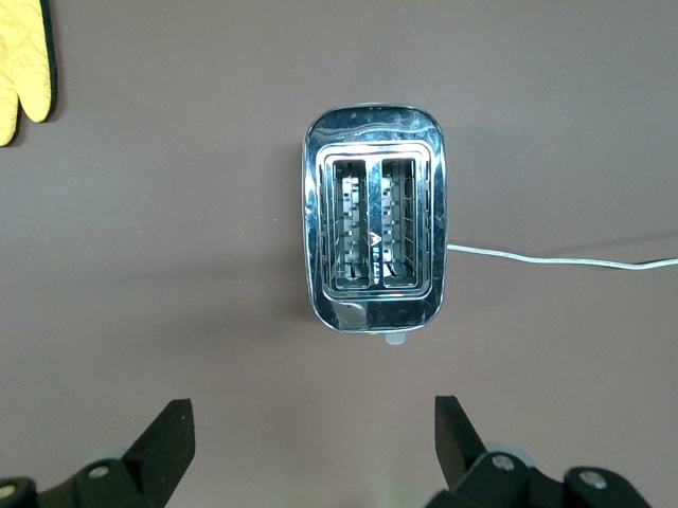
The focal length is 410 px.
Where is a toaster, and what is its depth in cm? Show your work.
Position in the image: (374, 217)
Opposite edges: (373, 105), (377, 332)
Span in the image = √((377 - 373)² + (332 - 105)²) = 227 px
Physical span ≈ 24.8 cm
Distance = focal length · physical span / span in the image = 410 · 24.8 / 227 = 44.8 cm
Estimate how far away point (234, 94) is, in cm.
59.9
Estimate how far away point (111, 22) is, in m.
0.589
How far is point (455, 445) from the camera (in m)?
0.122
